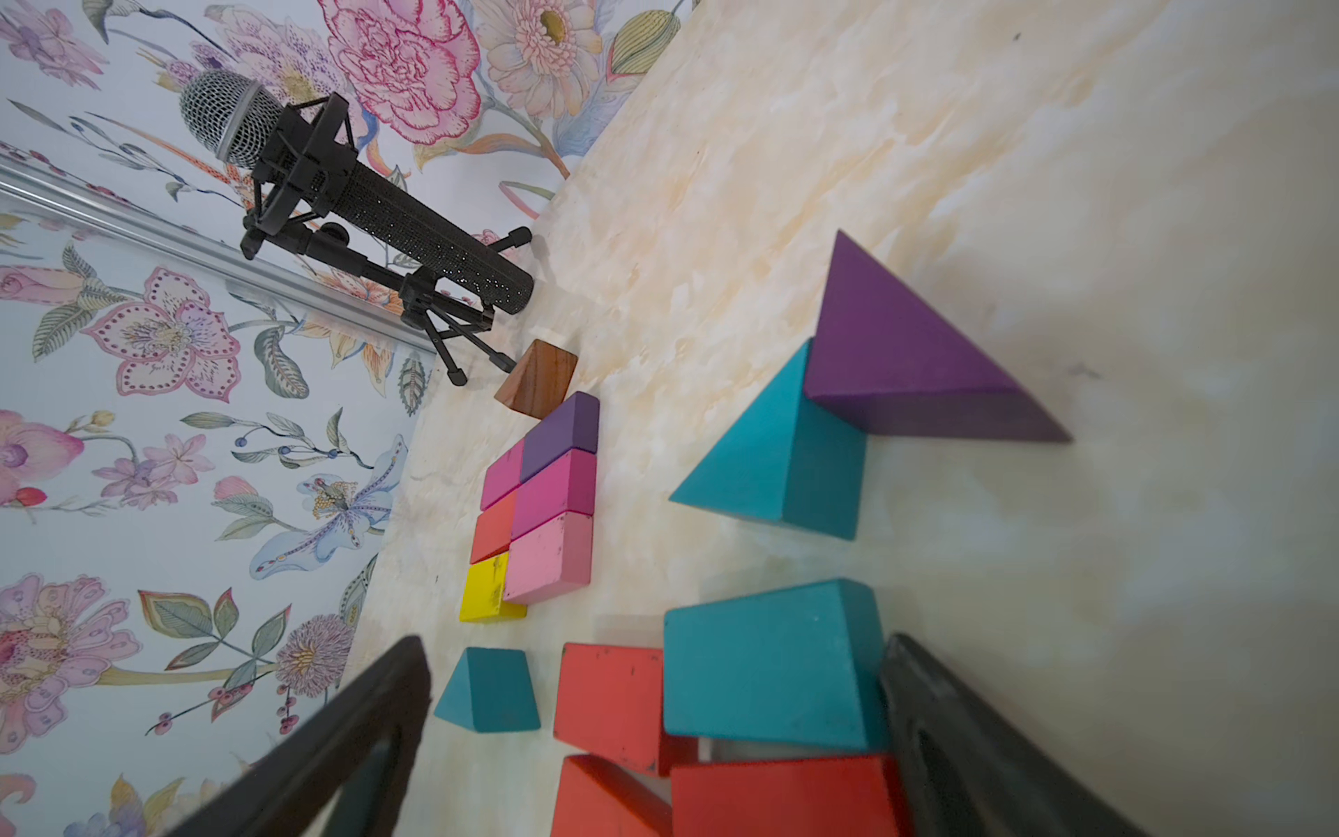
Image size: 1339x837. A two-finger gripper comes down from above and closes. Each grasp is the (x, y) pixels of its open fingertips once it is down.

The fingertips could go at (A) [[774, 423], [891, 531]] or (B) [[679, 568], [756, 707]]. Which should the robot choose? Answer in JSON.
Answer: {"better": "A", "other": "misses"}

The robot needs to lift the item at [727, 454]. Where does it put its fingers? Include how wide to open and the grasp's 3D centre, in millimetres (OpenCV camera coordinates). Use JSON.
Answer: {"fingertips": [[870, 593], [884, 241]], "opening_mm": 87, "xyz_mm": [56, -1, 118]}

